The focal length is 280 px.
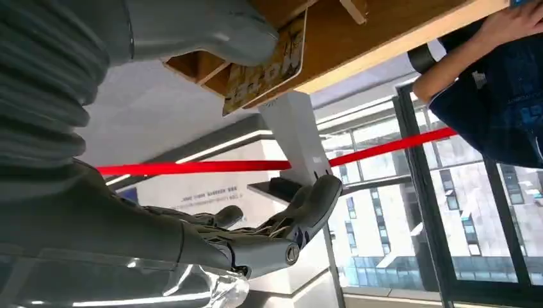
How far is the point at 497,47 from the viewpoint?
67.5 cm

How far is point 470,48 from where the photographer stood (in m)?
0.673

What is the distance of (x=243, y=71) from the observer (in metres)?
0.154

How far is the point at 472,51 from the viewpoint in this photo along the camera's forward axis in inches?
26.48

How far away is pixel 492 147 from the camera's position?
2.323ft

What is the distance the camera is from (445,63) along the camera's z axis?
714 mm

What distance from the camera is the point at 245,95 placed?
5.60 inches

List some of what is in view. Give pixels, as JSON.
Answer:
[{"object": "yellowish printed card", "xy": [265, 67]}]
